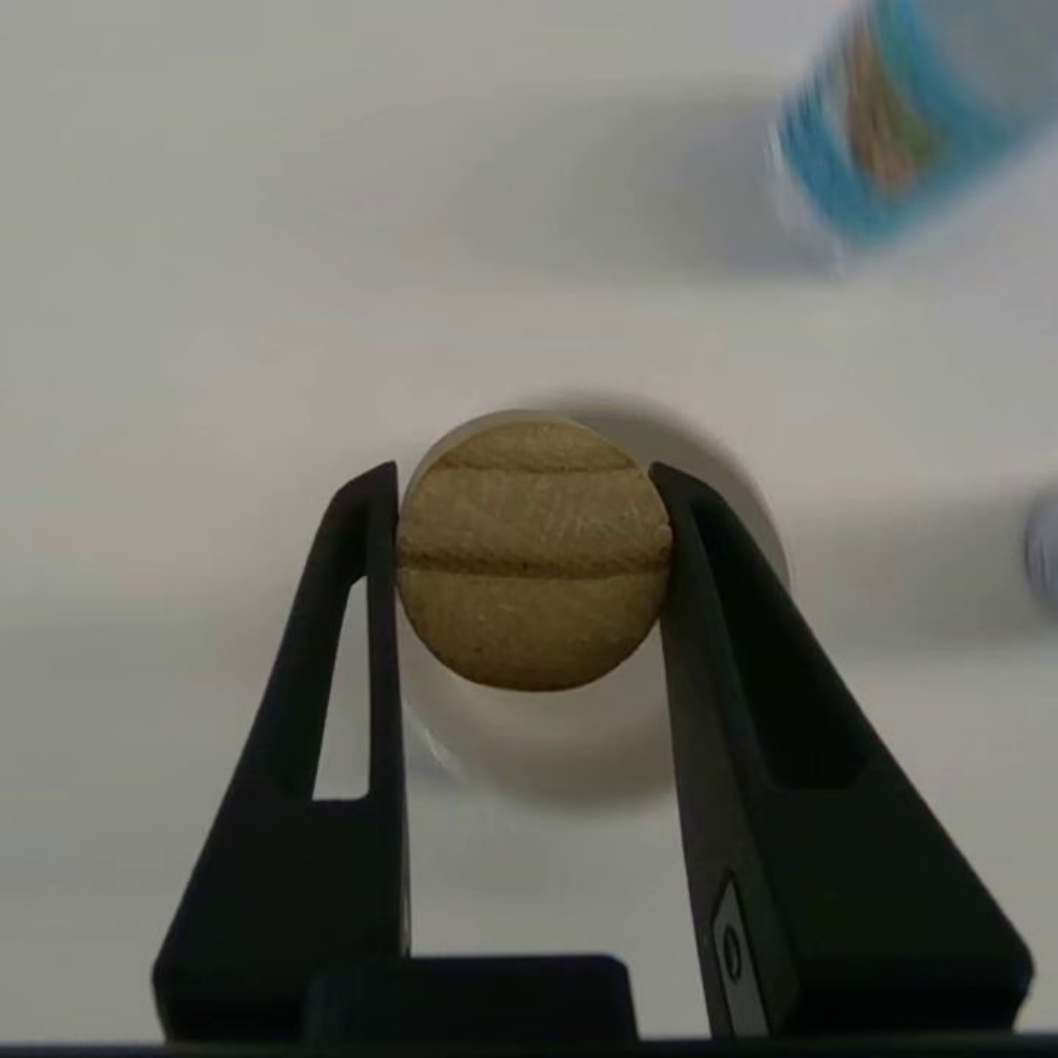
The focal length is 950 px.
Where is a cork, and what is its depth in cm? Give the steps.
Location: (535, 519)
Edge pixels: (516, 690), (548, 417)
Size in the image = sqrt((548 - 516)^2 + (690 - 417)^2) = 275 px
Actual size: about 3.1 cm
Depth = focal length * actual size / size in the image = 950 * 3.1 / 275 = 10.7 cm
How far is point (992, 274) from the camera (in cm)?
32.4
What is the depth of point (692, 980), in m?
0.321
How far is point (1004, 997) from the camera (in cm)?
6.3
